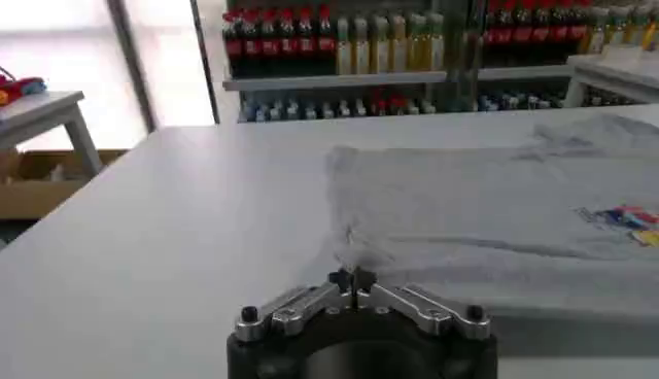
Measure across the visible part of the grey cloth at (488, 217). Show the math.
Physical size ≈ 28.5 cm
Endpoints: (333, 217), (607, 217)
Size in the image = 607 − 333 = 274 px
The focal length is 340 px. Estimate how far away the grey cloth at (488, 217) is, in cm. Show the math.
Depth = focal length × physical size ÷ size in the image = 340 × 28.5 ÷ 274 = 35.4 cm
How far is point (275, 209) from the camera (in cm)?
38.8
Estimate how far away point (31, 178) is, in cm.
212.2
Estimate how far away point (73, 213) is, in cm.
39.8
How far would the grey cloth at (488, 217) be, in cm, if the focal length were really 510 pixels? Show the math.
Depth = focal length × physical size ÷ size in the image = 510 × 28.5 ÷ 274 = 53.0 cm
